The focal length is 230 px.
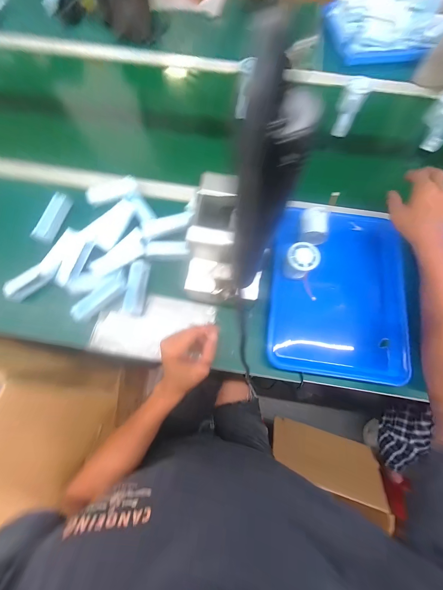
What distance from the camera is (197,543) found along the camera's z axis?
0.652ft

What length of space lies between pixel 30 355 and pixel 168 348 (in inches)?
10.56

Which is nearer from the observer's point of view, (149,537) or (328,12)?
(149,537)

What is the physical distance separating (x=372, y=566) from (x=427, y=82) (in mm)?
1031

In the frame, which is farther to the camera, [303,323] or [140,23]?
[140,23]

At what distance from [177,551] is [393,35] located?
112.2 centimetres

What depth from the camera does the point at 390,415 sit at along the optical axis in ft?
2.717

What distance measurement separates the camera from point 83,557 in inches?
7.49

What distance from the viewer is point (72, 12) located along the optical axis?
2.284 ft

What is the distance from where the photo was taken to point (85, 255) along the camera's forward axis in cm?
44.9

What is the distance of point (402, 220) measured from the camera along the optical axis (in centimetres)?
38.6

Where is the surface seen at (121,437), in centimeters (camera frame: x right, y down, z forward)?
(-16.2, 23.0, 36.6)

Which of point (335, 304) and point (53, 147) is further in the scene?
point (53, 147)

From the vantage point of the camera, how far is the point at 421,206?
14.42 inches

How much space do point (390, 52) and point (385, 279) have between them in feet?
2.249

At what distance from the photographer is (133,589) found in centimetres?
16.1

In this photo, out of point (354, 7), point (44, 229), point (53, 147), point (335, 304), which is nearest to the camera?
point (44, 229)

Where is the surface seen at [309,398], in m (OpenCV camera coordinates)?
(0.392, 0.459, 1.008)

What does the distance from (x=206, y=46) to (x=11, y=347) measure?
1182 millimetres

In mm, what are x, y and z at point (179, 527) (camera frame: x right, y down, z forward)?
(-39, 219, 214)

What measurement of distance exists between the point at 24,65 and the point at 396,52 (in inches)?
65.74

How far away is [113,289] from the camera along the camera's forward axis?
425 mm

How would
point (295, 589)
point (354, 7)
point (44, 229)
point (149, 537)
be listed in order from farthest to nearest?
point (354, 7)
point (44, 229)
point (149, 537)
point (295, 589)
